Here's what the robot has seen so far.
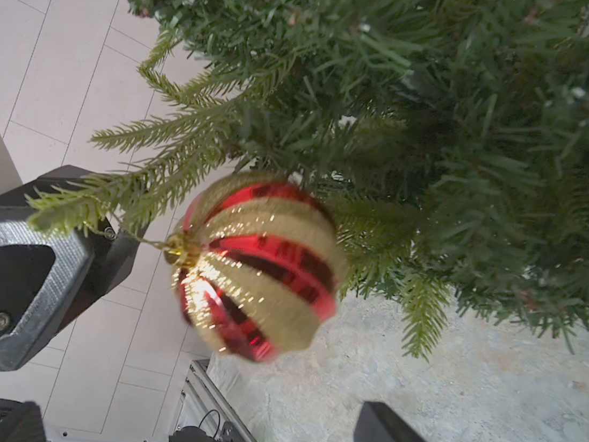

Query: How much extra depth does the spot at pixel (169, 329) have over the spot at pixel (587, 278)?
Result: The additional distance from the camera to the spot at pixel (169, 329), beyond the spot at pixel (587, 278), is 65 cm.
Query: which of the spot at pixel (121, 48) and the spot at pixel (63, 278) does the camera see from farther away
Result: Of the spot at pixel (121, 48) and the spot at pixel (63, 278), the more distant from the viewpoint is the spot at pixel (121, 48).
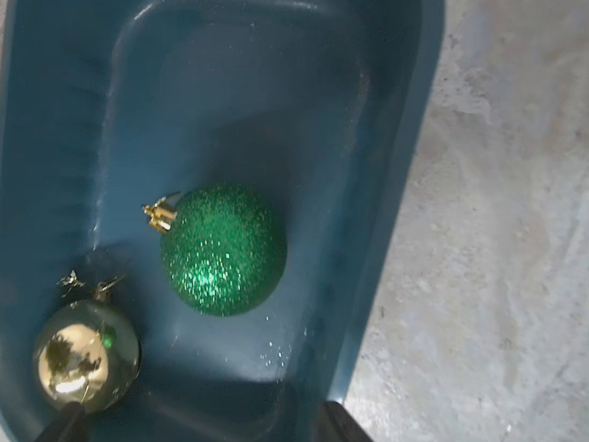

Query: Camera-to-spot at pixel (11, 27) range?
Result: The distance between the lens and the spot at pixel (11, 27) is 13 cm.
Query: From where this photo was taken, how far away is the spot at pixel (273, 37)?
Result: The spot at pixel (273, 37) sits 18 cm from the camera.
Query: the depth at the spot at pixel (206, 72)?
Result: Measured from the camera, the spot at pixel (206, 72) is 18 cm away.
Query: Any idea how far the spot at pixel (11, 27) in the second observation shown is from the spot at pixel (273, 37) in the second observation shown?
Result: The vector from the spot at pixel (11, 27) in the second observation shown to the spot at pixel (273, 37) in the second observation shown has a length of 12 cm.
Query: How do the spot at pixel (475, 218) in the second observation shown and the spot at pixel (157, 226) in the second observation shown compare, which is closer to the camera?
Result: The nearer to the camera, of the spot at pixel (475, 218) in the second observation shown and the spot at pixel (157, 226) in the second observation shown, is the spot at pixel (157, 226) in the second observation shown.
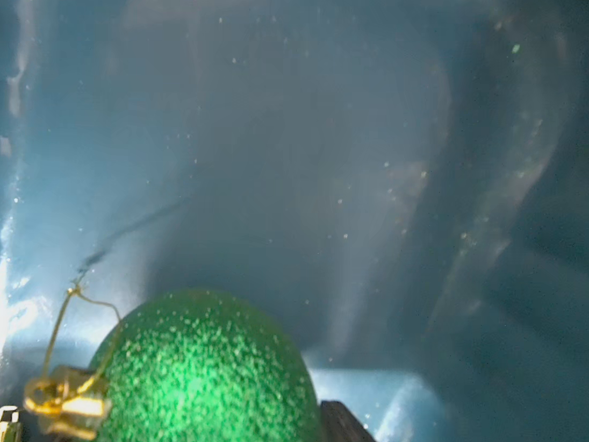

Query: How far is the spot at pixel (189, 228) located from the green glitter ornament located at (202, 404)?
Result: The distance separating the spot at pixel (189, 228) and the green glitter ornament located at (202, 404) is roughly 5 cm.
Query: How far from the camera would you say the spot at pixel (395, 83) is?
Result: The distance from the camera to the spot at pixel (395, 83) is 10 cm.
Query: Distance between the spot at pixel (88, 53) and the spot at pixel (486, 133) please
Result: In the real scene, the spot at pixel (88, 53) and the spot at pixel (486, 133) are separated by 11 cm, point to point.
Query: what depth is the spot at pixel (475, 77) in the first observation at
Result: By my estimate, the spot at pixel (475, 77) in the first observation is 15 cm from the camera.
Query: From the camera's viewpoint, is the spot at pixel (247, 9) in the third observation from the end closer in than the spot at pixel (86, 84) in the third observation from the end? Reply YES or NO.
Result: YES.
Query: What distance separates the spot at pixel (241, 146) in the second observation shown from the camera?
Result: The spot at pixel (241, 146) in the second observation shown lies at roughly 19 cm from the camera.
